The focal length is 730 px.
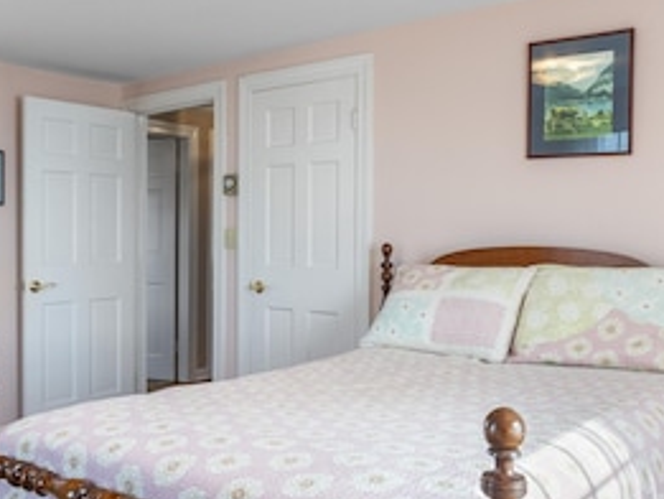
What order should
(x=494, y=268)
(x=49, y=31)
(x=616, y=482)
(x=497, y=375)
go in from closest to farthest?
(x=616, y=482) < (x=497, y=375) < (x=494, y=268) < (x=49, y=31)

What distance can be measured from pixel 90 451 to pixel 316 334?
2291mm

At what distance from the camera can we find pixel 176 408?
194 centimetres

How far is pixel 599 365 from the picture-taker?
259cm

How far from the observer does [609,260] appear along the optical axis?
9.65 feet

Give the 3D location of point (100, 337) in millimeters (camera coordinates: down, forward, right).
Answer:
(561, 4635, -1486)

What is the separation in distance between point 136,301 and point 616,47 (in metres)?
3.34

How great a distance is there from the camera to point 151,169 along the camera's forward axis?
5.72 metres

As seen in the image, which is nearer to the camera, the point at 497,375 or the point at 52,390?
the point at 497,375

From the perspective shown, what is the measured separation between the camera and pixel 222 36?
379 cm

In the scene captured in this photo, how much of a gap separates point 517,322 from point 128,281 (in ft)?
9.36

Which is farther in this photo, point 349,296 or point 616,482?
point 349,296

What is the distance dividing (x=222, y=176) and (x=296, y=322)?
1.00m

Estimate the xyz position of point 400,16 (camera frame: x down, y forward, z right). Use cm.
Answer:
(-111, 346, 33)

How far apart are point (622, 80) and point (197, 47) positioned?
2.22 meters

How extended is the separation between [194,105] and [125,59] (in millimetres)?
509

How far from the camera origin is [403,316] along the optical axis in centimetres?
305

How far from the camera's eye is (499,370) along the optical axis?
8.57 ft

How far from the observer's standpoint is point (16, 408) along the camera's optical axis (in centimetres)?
433

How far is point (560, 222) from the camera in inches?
123

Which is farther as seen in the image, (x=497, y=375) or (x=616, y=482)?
(x=497, y=375)

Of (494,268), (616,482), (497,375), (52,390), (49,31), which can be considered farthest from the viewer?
(52,390)

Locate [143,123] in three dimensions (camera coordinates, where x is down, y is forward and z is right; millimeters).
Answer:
(-844, 4824, -1260)
